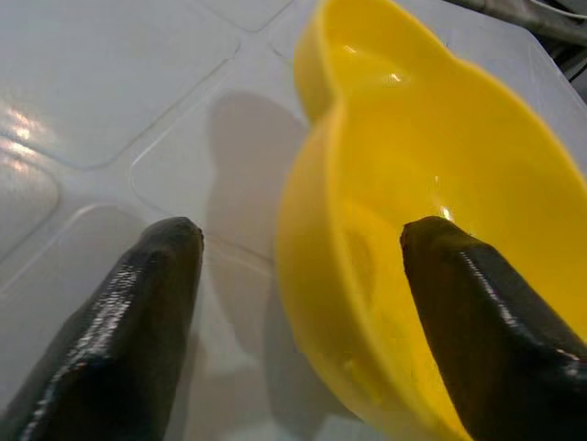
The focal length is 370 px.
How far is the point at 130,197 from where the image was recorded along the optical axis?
10.8cm

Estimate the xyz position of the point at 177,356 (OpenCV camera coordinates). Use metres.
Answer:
(-0.025, 0.031, 0.081)

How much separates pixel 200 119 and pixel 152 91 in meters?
0.02

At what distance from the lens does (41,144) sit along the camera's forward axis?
103mm

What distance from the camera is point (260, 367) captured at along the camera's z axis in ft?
0.34

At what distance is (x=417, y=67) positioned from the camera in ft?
0.48

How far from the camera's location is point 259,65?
0.16 meters

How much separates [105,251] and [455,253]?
86 mm

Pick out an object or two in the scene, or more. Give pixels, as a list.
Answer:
- bowl (413, 183)

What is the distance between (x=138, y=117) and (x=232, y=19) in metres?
0.08

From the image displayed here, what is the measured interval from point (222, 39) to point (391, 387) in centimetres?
14.8

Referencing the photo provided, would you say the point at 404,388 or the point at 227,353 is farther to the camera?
the point at 227,353

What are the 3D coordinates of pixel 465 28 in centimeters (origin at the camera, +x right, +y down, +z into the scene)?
(14.8, -16.0, 31.8)

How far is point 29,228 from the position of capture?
92mm

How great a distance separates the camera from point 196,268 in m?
0.10

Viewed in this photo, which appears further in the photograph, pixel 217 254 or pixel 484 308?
pixel 217 254

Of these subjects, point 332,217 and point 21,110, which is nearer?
point 332,217

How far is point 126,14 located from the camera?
13.9 centimetres
